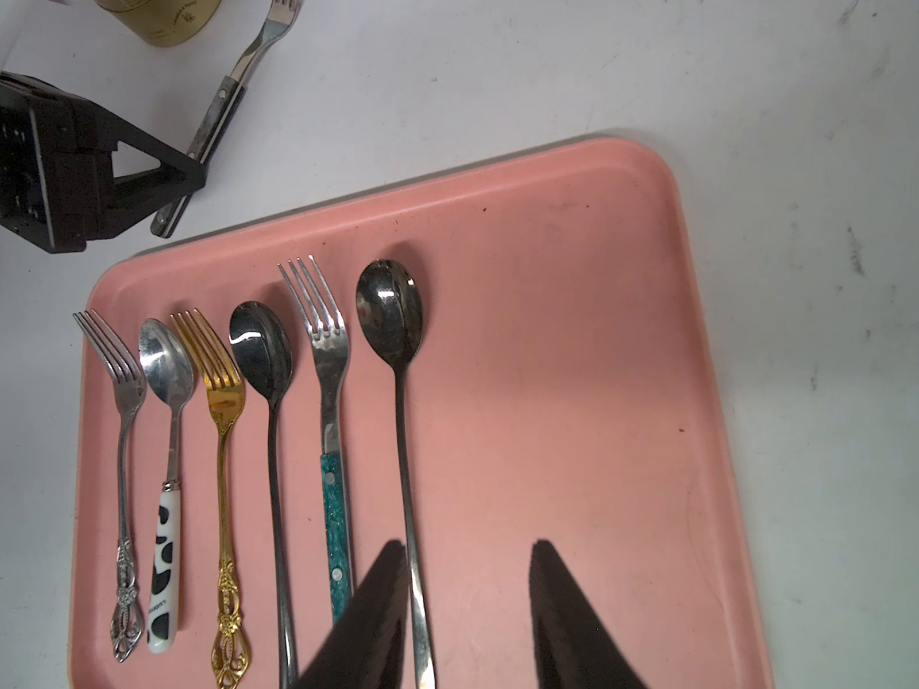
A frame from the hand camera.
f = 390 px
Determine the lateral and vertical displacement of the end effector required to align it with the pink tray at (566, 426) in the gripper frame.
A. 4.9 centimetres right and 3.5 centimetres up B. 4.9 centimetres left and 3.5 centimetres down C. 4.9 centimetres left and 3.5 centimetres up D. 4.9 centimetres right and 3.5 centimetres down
D.

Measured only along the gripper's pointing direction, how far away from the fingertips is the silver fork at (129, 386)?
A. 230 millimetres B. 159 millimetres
B.

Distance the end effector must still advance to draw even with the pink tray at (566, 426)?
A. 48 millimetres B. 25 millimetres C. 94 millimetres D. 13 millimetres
C.

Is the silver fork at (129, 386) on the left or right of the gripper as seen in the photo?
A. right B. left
B.

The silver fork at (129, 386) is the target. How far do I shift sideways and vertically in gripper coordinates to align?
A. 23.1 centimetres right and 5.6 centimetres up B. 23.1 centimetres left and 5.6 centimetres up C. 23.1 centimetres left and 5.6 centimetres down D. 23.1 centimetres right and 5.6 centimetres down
C.

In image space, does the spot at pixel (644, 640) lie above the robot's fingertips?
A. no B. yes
A.

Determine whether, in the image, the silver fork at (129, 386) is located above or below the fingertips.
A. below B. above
B.

